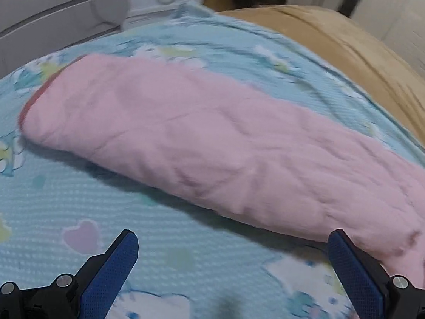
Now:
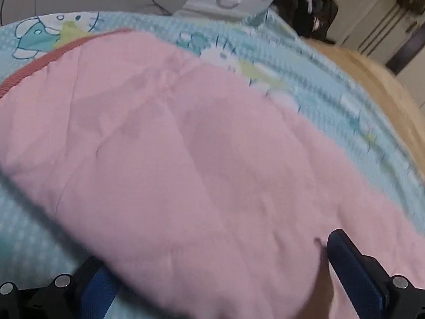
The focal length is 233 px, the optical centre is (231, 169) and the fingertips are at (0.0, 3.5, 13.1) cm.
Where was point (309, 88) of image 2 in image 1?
[221, 48]
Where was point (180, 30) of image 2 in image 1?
[117, 43]
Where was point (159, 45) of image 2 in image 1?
[102, 58]
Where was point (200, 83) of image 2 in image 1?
[127, 71]
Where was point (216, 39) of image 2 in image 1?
[142, 40]
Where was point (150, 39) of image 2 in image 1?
[97, 56]
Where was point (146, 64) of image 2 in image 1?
[96, 71]
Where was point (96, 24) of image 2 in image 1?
[63, 58]
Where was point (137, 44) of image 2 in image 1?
[90, 62]
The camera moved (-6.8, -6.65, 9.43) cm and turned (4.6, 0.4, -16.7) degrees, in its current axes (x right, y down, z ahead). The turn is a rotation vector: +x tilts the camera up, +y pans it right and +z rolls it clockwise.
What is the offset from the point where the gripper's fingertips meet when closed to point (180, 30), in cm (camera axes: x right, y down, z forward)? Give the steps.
Match in image 1: (117, 43)
Lens distortion: too large to triangulate
Estimated depth ~ 24.2 cm
Right of the camera ~ -6.2 cm
Down from the camera ~ -16.9 cm
Offset = (right, down, depth) - fingertips = (-6.2, -16.9, 24.2) - (0.0, 3.5, 13.1) = (-6.2, -20.4, 11.1) cm
Between the fingers? no
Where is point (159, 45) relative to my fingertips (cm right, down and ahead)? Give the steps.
Match in image 1: (102, 58)
Lens distortion: too large to triangulate
Estimated depth ~ 17.3 cm
Right of the camera ~ -6.2 cm
Down from the camera ~ -10.7 cm
Offset = (right, down, depth) - fingertips = (-6.2, -10.7, 17.3) - (0.0, 3.5, 13.1) = (-6.2, -14.2, 4.2) cm
Between the fingers? no
